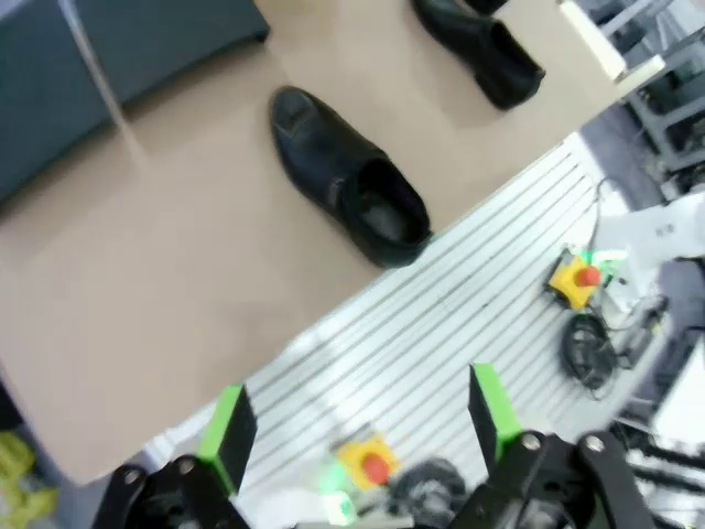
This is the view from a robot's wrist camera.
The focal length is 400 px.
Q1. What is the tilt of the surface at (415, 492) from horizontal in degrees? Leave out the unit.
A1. 14

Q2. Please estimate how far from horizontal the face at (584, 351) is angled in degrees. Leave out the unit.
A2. 14

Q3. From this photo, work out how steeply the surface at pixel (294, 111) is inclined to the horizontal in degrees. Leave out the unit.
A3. 15

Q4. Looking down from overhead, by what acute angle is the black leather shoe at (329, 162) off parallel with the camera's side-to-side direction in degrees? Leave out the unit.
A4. 53

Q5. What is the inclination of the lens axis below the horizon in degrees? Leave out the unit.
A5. 74

